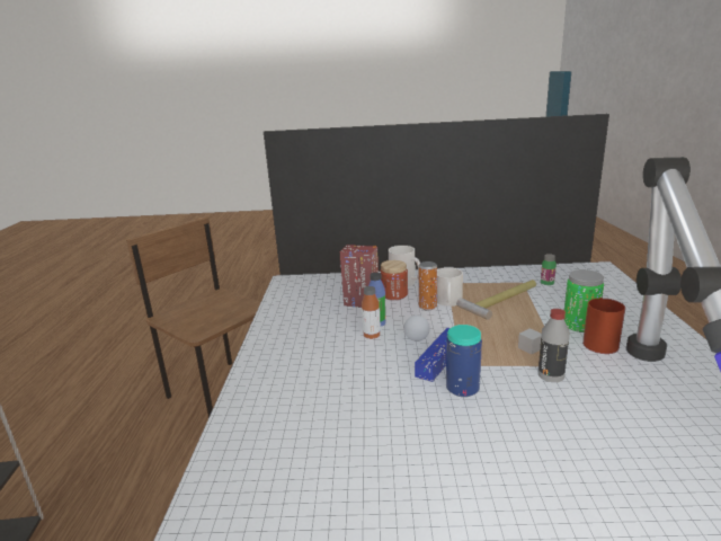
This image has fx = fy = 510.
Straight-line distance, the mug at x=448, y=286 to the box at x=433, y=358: 0.33m.
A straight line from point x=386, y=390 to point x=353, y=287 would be 0.43m long.
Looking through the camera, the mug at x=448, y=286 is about 1.42m away.
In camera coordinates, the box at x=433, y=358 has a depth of 1.14m.
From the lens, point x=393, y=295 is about 1.52m away.
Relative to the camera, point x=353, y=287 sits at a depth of 1.48m.
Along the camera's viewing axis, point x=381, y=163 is 1.79m out.
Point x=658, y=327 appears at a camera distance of 1.15m.
